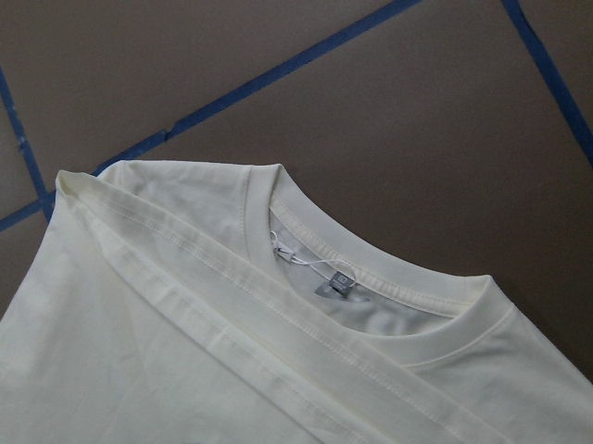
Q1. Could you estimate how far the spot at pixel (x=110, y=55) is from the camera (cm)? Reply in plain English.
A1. 35.8cm.

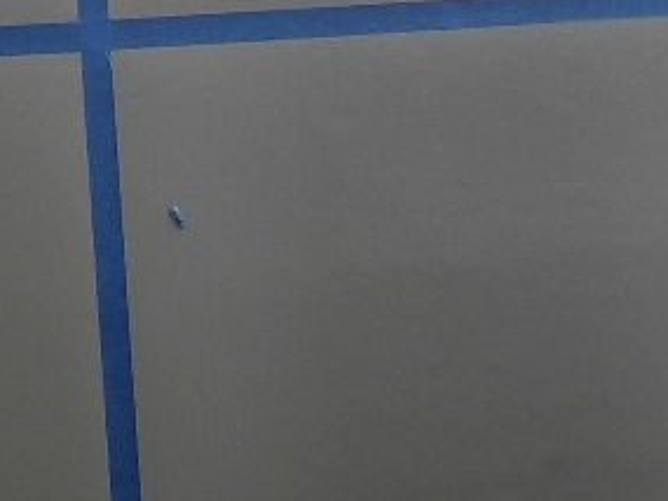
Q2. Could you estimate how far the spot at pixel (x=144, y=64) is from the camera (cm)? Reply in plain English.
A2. 34.7cm.

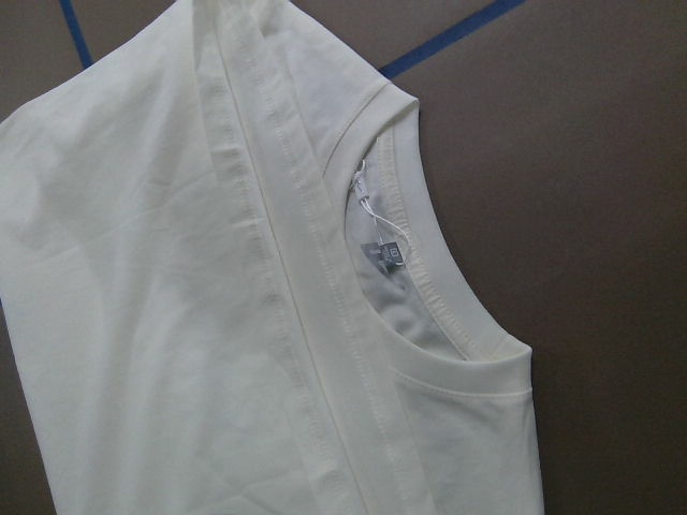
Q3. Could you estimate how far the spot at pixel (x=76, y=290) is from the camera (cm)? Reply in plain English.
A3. 38.3cm.

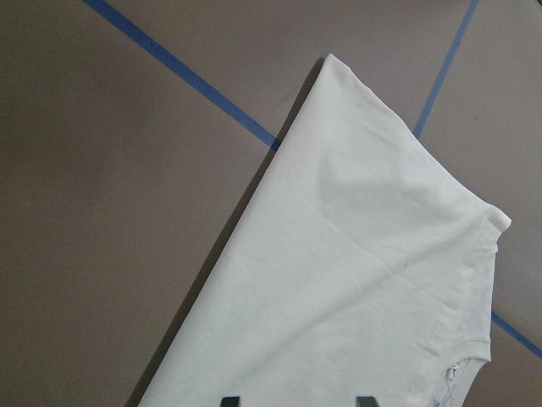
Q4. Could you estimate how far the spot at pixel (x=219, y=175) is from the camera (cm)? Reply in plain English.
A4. 30.2cm.

